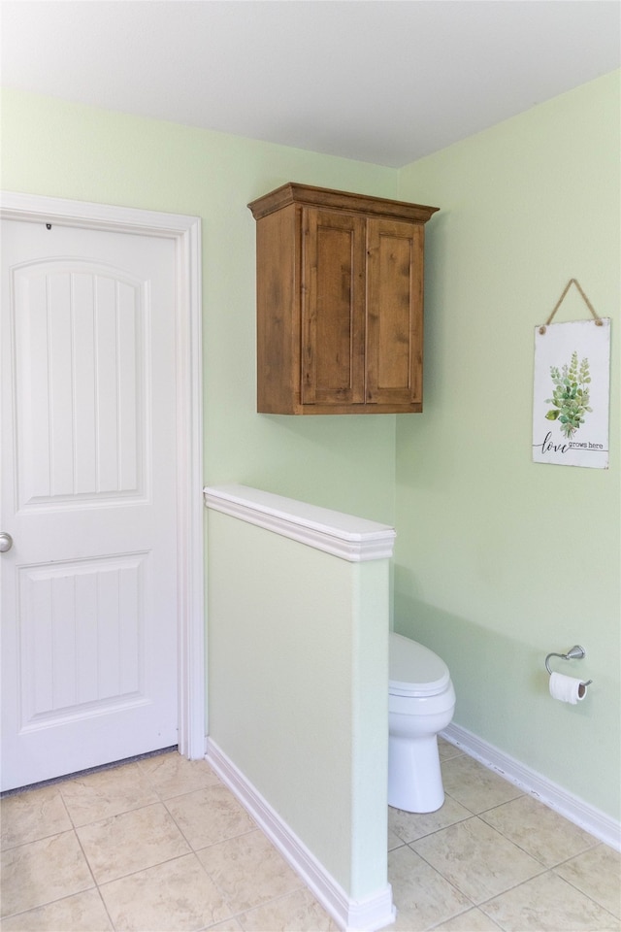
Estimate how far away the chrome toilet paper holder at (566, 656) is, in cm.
230.3
